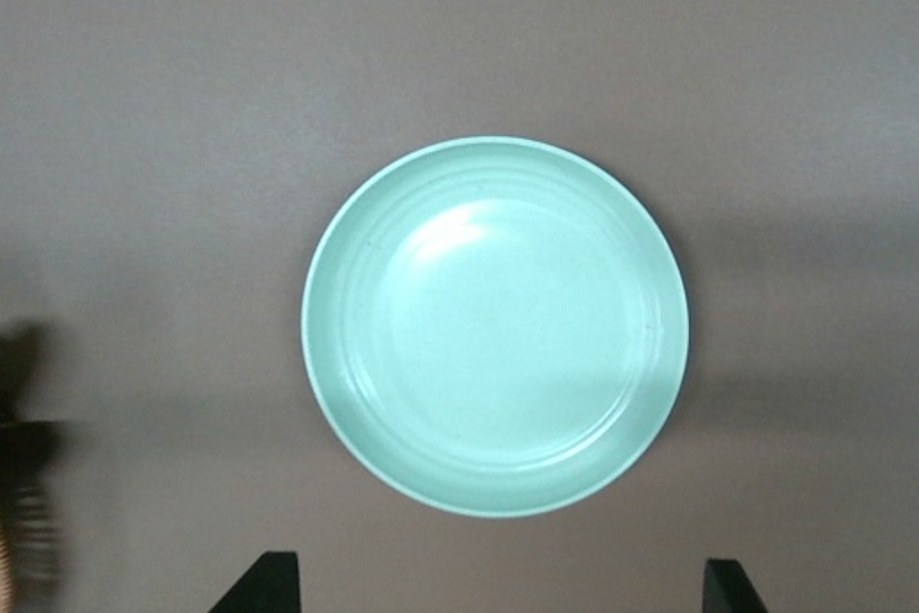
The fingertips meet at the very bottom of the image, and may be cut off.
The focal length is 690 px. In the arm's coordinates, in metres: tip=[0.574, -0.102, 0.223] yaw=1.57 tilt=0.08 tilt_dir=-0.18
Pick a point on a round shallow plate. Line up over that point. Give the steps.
Round shallow plate: pixel (498, 321)
Spot straight below the gripper: (532, 383)
Offset right in the image ≈ -0.018 m
Offset up in the image ≈ 0.035 m
Image right, in the arm's axes = (cos(yaw), sin(yaw)) = (cos(1.57), sin(1.57)) = (0.001, 1.000)
Image up, in the arm's axes = (-sin(yaw), cos(yaw)) = (-1.000, 0.001)
Move = offset right · image right + offset up · image up = -0.018 · (0.001, 1.000) + 0.035 · (-1.000, 0.001) = (-0.035, -0.018) m
Target = tip + move = (0.574, -0.102) + (-0.035, -0.018) = (0.539, -0.120) m
Length of the move = √((-0.035)² + (-0.018)²) = 0.039 m
Already lined up (within 0.02 m)? 0.039 ≥ 0.02, so no
